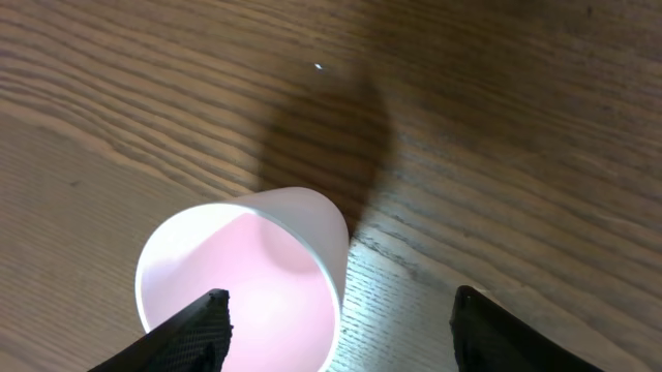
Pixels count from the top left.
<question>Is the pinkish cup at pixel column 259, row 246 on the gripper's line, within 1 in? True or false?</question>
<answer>false</answer>
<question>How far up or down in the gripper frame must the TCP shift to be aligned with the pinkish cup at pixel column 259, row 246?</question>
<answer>The gripper's vertical error to the pinkish cup at pixel column 259, row 246, expressed in its own frame, is 1.8 in down.</answer>
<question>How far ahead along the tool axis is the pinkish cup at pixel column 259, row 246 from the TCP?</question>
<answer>Along the gripper's pointing direction, the pinkish cup at pixel column 259, row 246 lies ahead of the fingertips by 3.6 in.</answer>
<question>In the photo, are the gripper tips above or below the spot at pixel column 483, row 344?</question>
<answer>The gripper tips appear above the spot at pixel column 483, row 344 in the photo.</answer>
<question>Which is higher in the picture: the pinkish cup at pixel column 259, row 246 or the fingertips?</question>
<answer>The pinkish cup at pixel column 259, row 246 is higher in the picture.</answer>
